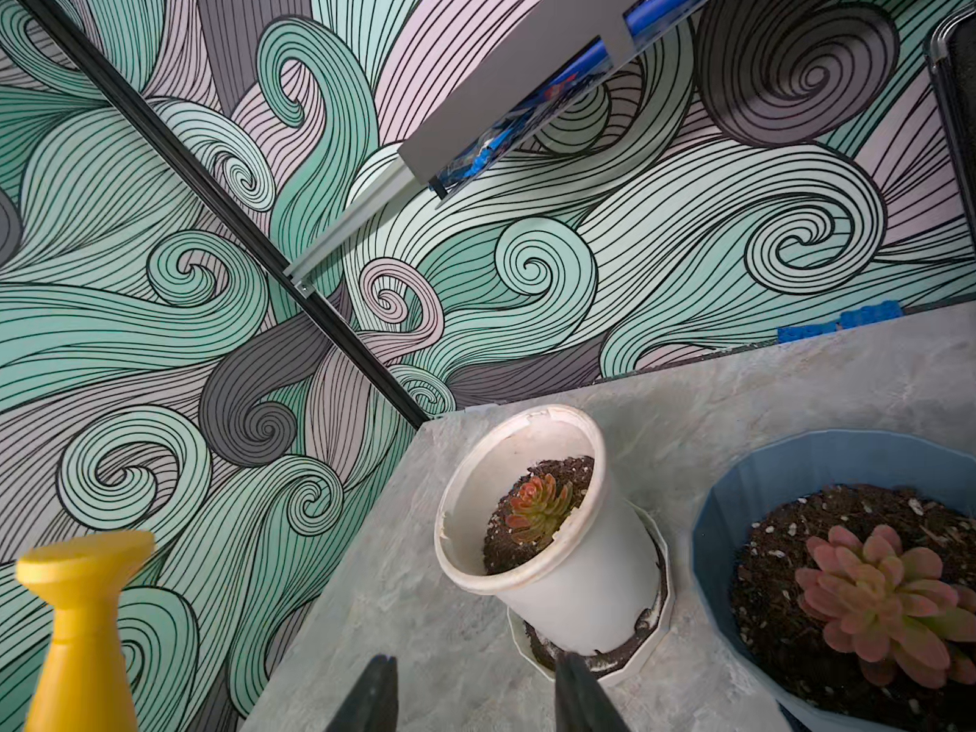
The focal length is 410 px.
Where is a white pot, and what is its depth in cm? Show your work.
Location: (582, 590)
Opposite edges: (511, 609), (605, 453)
Apparent span = sqrt((605 - 511)^2 + (609 - 453)^2) = 182 px
True span: about 13.0 cm
Depth = focal length * true span / apparent span = 410 * 13.0 / 182 = 29.3 cm
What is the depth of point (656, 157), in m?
0.435
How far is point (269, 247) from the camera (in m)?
0.781
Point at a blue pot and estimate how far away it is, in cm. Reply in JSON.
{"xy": [785, 471], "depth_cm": 27.0}
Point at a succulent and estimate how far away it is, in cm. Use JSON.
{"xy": [891, 613], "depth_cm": 18.9}
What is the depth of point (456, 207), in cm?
56.8
